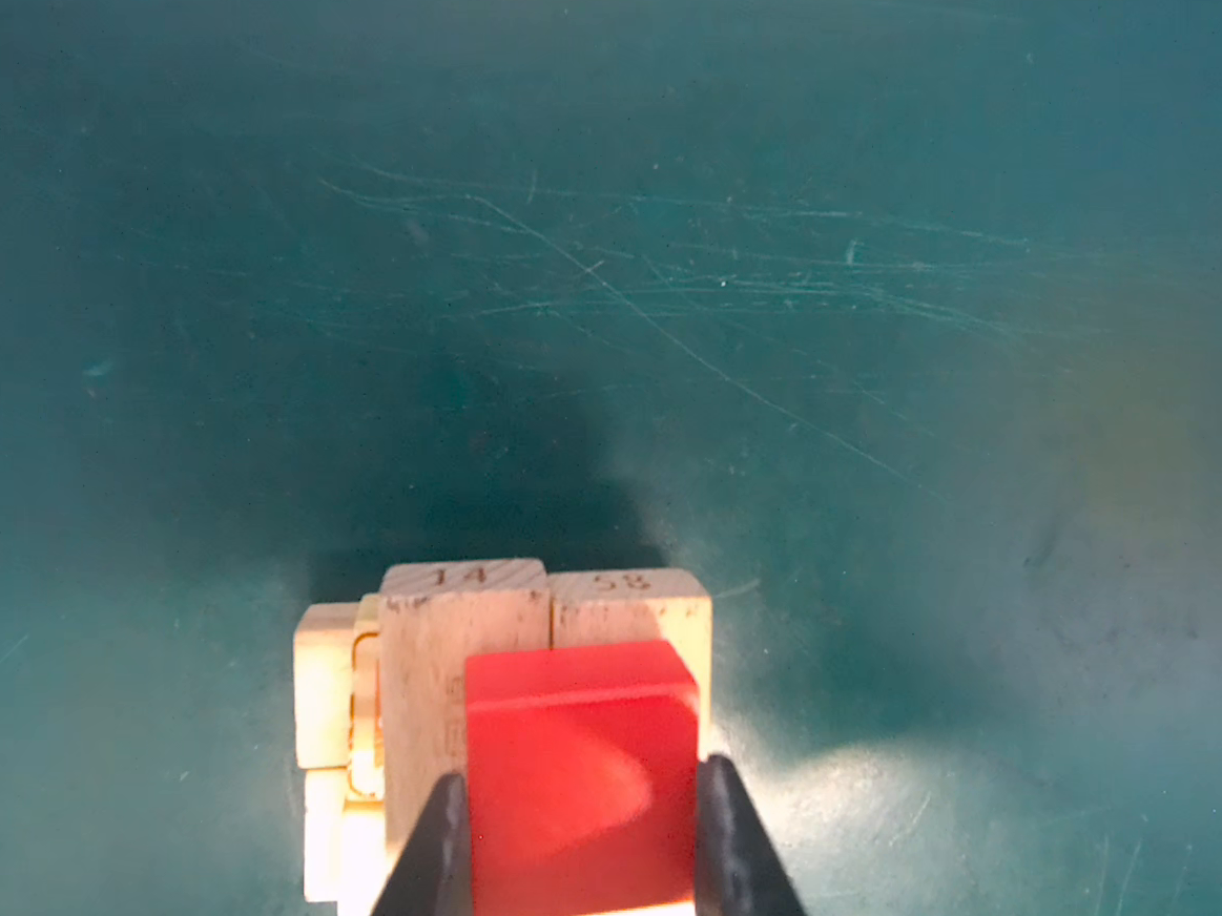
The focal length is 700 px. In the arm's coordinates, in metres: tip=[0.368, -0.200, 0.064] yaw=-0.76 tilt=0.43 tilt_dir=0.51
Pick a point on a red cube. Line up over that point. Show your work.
Red cube: at (581, 720)
Where the gripper would land: (565, 797)
Error right in the image ≈ 0.002 m
Error up in the image ≈ 0.010 m
Image right, in the arm's axes = (cos(yaw), sin(yaw)) = (cos(-0.76), sin(-0.76)) = (0.725, -0.689)
Image up, in the arm's axes = (-sin(yaw), cos(yaw)) = (0.689, 0.725)
Move = error right * image right + error up * image up = 0.002 * (0.725, -0.689) + 0.010 * (0.689, 0.725) = (0.008, 0.006) m
New position = tip + move = (0.368, -0.200) + (0.008, 0.006) = (0.376, -0.194) m
Length of the move = sqrt(0.008^2 + 0.006^2) = 0.010 m
Lined up to begin with (within 0.02 m)? 0.010 < 0.02, so yes
